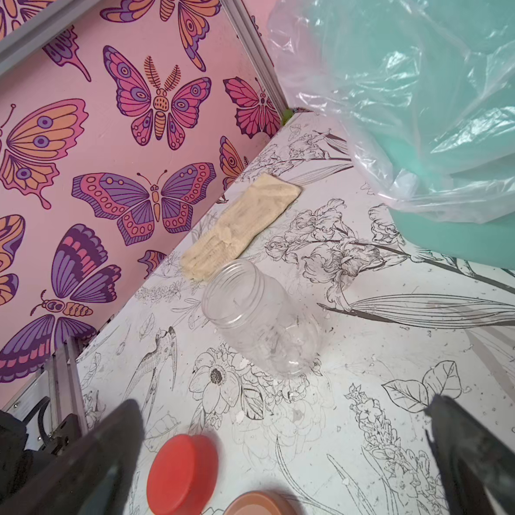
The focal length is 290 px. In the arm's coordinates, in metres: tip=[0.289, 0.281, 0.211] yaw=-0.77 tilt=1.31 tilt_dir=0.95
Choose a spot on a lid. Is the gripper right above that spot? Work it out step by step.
Lid: at (183, 470)
Where the gripper would land: (416, 509)
Error right in the picture ~ -0.209 m
Error up in the picture ~ 0.035 m
Picture right, in the arm's axes = (cos(yaw), sin(yaw)) = (cos(-0.77), sin(-0.77)) = (0.718, -0.696)
Picture up, in the arm's axes = (-sin(yaw), cos(yaw)) = (0.696, 0.718)
Move = error right * picture right + error up * picture up = -0.209 * (0.718, -0.696) + 0.035 * (0.696, 0.718) = (-0.126, 0.171) m
Goal = tip + move = (0.289, 0.281) + (-0.126, 0.171) = (0.163, 0.452) m
Distance to move = sqrt((-0.126)**2 + 0.171**2) = 0.212 m
Lined up (within 0.02 m)? 0.212 >= 0.02, so no
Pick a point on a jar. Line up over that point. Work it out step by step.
Jar: at (264, 325)
Where the gripper would land: (416, 509)
Error right in the picture ~ -0.077 m
Error up in the picture ~ 0.112 m
Picture right, in the arm's axes = (cos(yaw), sin(yaw)) = (cos(-0.77), sin(-0.77)) = (0.718, -0.696)
Picture up, in the arm's axes = (-sin(yaw), cos(yaw)) = (0.696, 0.718)
Move = error right * picture right + error up * picture up = -0.077 * (0.718, -0.696) + 0.112 * (0.696, 0.718) = (0.023, 0.134) m
Goal = tip + move = (0.289, 0.281) + (0.023, 0.134) = (0.312, 0.415) m
Distance to move = sqrt(0.023**2 + 0.134**2) = 0.136 m
Lined up before the move (within 0.02 m)? 0.136 >= 0.02, so no
